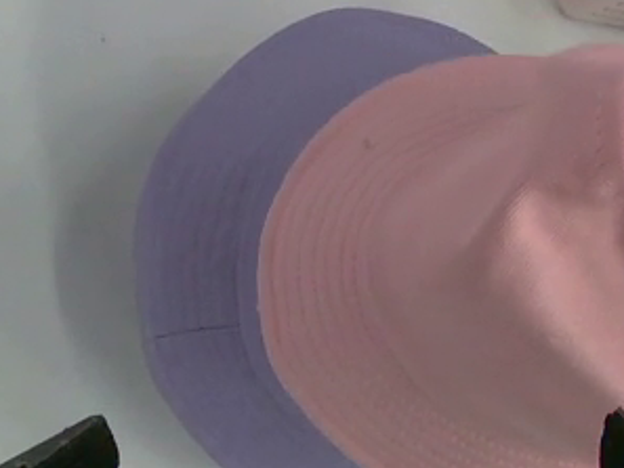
Prompt: Which has the larger depth value, the point at (526, 38) or the point at (47, 32)?
Response: It would be the point at (526, 38).

Prompt: From where this photo was taken, how far away is the point at (158, 278)? [cm]
Response: 31.1 centimeters.

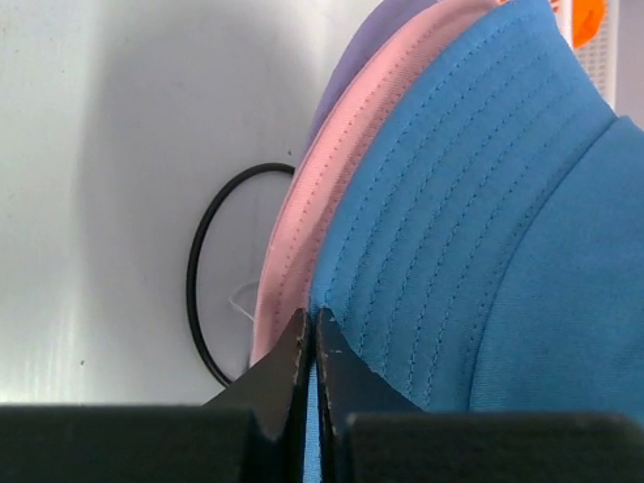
Prompt: Which has the larger depth value, the point at (581, 469) or the point at (34, 176)?
Response: It would be the point at (34, 176).

Prompt: From where this photo was taken, how far away is the point at (468, 324)? [cm]
Response: 15.4 centimeters.

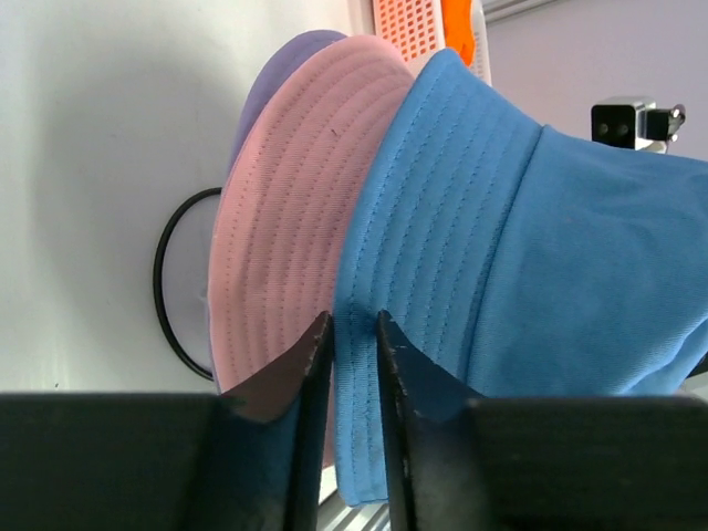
Prompt: Which has the larger depth value, the point at (440, 147) or the point at (178, 133)?
Response: It would be the point at (178, 133).

Prompt: From where this photo was taken, how far away is the point at (200, 356)? [cm]
Response: 28.7 centimeters.

